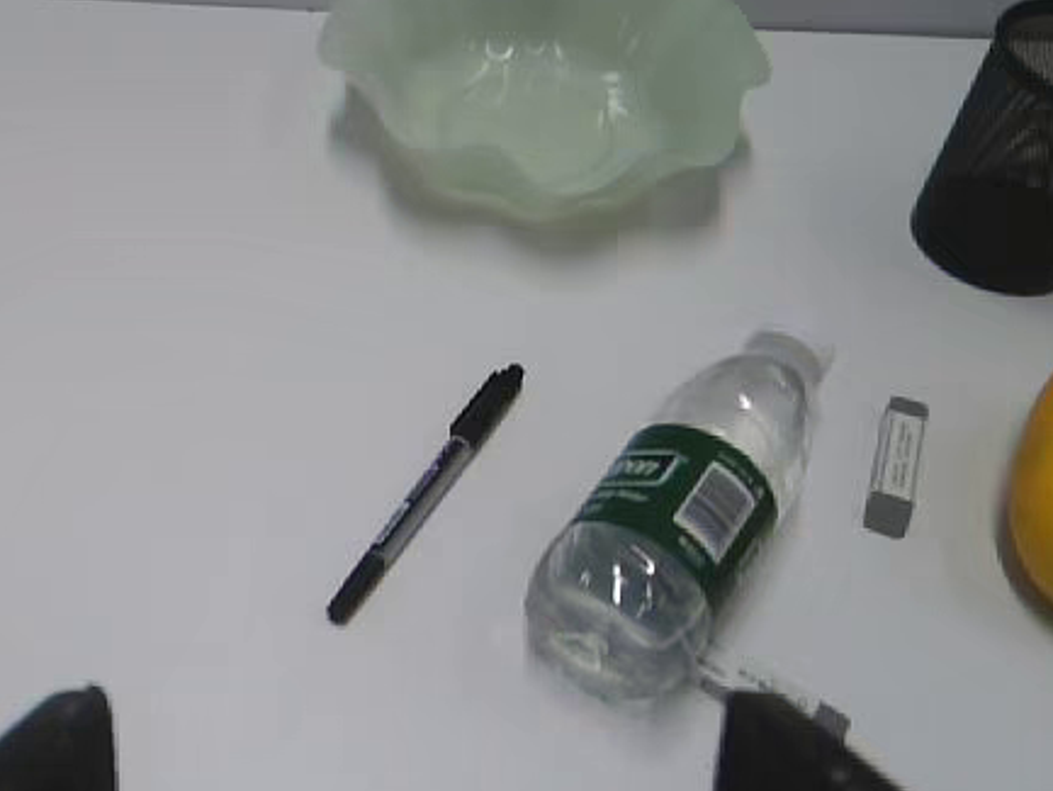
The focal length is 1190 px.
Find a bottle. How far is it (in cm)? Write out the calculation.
Pixel: (623, 597)
Opposite edges: (610, 469), (755, 549)
Apparent size = √((755 - 610)² + (549 - 469)²) = 166 px
True size ≈ 5.4 cm
Depth = focal length · true size / apparent size = 1190 · 5.4 / 166 = 38.7 cm
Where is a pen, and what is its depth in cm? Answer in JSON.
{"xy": [485, 412], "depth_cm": 47.5}
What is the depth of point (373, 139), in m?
0.60
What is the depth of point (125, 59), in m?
0.64
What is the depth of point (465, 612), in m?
0.43
